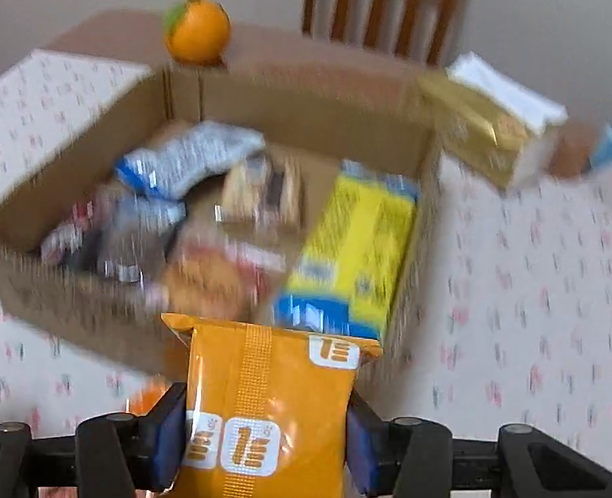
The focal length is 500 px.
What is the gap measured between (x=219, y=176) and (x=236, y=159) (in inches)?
1.00

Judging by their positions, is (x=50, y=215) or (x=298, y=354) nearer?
(x=298, y=354)

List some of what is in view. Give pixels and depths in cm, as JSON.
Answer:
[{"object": "orange foil snack packet", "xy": [266, 426], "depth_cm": 11.9}]

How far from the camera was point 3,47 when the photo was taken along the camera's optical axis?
160.8cm

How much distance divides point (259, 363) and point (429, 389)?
0.213 meters

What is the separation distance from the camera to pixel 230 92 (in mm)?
421

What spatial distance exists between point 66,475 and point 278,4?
137.3 cm

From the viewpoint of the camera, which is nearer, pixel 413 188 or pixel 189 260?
pixel 189 260

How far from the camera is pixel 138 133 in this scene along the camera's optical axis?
0.410 meters

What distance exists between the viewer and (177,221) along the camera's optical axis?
34.2 cm

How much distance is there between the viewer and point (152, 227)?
33.0 centimetres

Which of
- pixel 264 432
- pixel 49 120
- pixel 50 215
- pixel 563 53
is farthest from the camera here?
pixel 563 53

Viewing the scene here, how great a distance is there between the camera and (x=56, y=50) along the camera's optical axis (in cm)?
57.4

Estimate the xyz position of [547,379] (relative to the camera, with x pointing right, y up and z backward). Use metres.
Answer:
(0.175, -0.090, -0.321)

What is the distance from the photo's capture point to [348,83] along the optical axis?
56.9 centimetres

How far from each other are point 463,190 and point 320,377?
36.6cm

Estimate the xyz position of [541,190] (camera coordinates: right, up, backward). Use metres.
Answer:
(0.242, 0.063, -0.473)

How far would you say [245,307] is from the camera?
297mm
